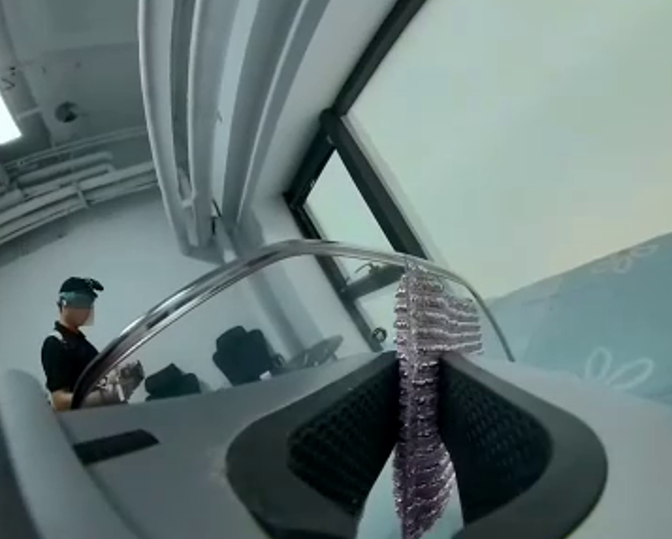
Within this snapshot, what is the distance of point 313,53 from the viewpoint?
94.2 cm

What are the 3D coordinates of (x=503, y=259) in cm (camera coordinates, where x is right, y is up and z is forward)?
(68.4, 2.3, 103.9)

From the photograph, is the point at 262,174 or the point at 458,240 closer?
the point at 458,240

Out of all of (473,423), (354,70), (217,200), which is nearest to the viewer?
(473,423)

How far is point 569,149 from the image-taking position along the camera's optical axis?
2.033ft

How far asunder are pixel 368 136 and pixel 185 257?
240.4cm

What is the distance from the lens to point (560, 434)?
48 mm

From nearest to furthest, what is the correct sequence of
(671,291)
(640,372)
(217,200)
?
1. (640,372)
2. (671,291)
3. (217,200)

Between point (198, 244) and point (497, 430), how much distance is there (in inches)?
127.68

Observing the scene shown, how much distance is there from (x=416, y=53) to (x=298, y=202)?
1.481 metres

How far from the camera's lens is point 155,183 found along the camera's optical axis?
2821 millimetres

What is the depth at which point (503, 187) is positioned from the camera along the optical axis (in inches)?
34.73

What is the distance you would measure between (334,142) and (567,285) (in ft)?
4.306

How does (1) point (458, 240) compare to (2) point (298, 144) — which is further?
(2) point (298, 144)

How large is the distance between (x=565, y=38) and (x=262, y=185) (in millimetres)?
1914

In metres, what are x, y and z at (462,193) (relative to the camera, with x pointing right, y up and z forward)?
(0.513, 0.308, 1.055)

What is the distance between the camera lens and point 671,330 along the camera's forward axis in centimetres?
19.1

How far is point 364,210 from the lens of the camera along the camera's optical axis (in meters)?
1.642

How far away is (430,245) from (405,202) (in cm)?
25.4

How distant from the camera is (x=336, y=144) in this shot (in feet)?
4.700

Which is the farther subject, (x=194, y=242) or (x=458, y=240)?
(x=194, y=242)

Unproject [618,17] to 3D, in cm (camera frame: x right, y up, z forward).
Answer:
(69.9, 64.3, 30.8)

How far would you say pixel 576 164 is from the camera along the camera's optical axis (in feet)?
2.043
